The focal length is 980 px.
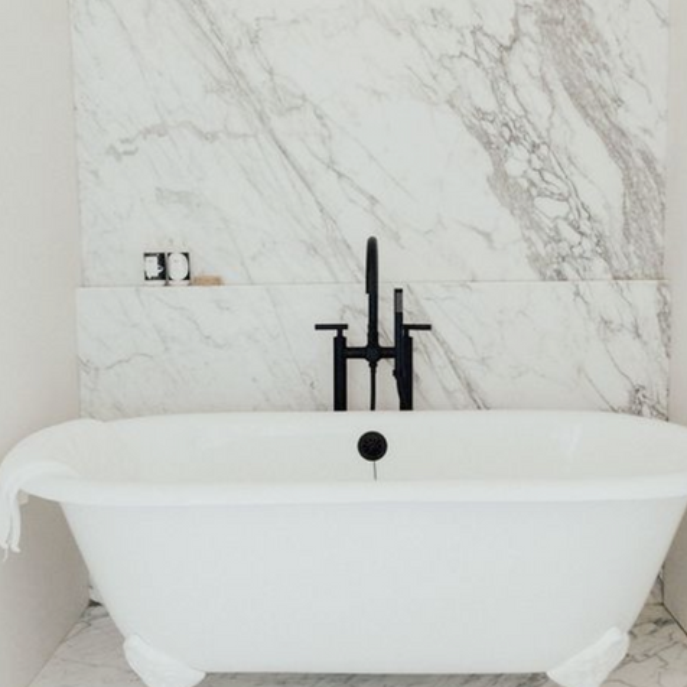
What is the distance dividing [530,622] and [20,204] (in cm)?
148

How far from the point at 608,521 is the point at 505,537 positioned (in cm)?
20

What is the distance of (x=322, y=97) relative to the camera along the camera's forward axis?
2662 mm

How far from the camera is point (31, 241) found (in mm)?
2365

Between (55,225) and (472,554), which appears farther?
(55,225)

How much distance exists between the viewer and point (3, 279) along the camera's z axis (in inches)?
86.5

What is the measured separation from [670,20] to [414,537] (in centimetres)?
165

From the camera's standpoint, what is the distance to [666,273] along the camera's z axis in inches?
105

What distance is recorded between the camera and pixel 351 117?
266 centimetres

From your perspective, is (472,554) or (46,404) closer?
(472,554)

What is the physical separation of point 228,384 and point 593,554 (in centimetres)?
119

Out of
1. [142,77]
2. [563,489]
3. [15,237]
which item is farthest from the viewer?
[142,77]

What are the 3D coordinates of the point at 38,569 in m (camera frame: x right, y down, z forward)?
(-0.74, 0.54, 2.39)

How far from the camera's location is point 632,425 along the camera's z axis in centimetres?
232

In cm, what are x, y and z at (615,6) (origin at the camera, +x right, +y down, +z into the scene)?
(74, -92, 261)

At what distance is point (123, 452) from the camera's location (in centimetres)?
234

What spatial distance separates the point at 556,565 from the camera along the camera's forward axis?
1.85m

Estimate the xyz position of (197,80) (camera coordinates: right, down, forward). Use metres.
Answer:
(-0.40, -0.72, 2.67)

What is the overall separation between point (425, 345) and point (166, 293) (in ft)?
2.35

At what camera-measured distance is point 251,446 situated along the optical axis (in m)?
2.45

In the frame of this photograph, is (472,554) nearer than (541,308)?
Yes

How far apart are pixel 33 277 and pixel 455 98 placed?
120 cm

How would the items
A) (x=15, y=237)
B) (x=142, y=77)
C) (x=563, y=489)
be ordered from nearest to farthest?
(x=563, y=489)
(x=15, y=237)
(x=142, y=77)
